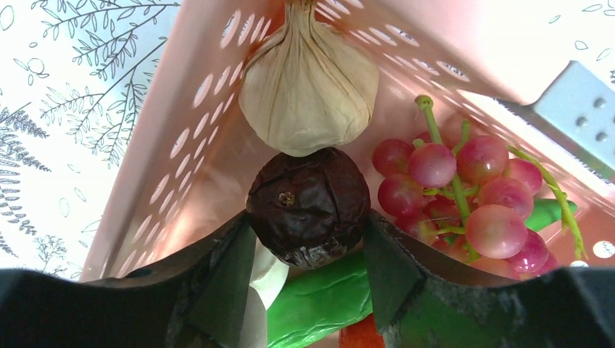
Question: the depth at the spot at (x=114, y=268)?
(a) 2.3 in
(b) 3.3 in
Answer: b

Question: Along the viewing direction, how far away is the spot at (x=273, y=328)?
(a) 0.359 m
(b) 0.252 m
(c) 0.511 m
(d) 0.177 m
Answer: d

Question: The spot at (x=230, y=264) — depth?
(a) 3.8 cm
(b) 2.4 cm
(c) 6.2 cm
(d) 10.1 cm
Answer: d

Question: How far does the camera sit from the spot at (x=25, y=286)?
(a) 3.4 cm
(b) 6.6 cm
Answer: a

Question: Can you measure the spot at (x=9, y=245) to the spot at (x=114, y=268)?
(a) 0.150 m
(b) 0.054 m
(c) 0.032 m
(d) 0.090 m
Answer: a

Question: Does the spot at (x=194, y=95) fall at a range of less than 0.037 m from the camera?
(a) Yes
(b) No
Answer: b

